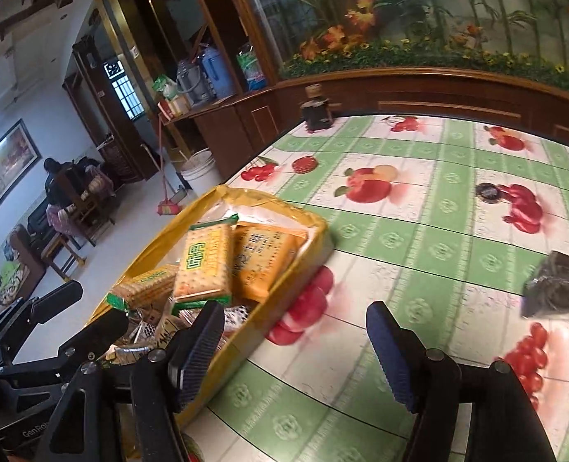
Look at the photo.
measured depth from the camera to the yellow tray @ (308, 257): 21.5 cm.
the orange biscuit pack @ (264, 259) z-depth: 23.1 cm.
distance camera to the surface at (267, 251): 24.0 cm.
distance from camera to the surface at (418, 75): 80.2 cm.
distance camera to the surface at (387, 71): 85.8 cm.
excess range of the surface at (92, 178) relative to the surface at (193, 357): 240.9 cm.
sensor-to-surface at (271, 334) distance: 20.7 cm.
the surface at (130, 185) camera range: 347.8 cm.
